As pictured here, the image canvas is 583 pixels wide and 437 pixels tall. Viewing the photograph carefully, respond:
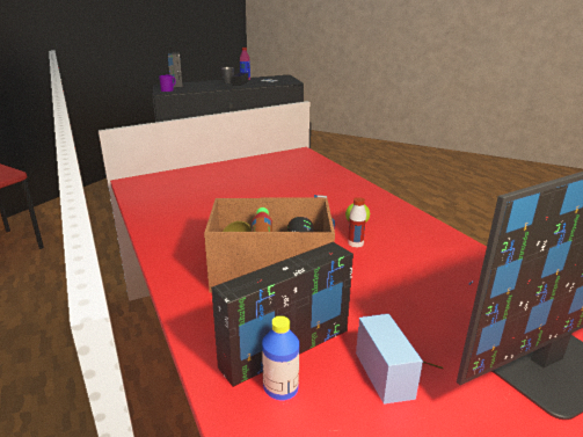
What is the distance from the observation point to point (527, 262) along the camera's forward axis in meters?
0.73

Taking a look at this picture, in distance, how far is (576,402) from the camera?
0.87 m

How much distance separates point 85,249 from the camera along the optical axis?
1.008 ft

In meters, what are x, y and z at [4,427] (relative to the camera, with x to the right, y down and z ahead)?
(-0.972, 0.707, 1.434)

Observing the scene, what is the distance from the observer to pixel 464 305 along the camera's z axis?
44.22 inches

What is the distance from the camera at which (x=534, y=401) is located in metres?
0.87

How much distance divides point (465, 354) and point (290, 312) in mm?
299

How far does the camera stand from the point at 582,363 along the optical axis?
0.96 m

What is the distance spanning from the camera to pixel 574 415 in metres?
0.85

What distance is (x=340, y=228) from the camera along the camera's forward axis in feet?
4.75

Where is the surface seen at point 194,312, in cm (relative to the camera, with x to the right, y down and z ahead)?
(-23.2, 22.1, 106.2)

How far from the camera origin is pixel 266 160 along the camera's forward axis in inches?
79.13

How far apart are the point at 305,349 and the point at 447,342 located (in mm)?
296

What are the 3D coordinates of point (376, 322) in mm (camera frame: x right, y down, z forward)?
(156, 198, 912)

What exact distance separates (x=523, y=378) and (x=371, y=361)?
0.906 ft
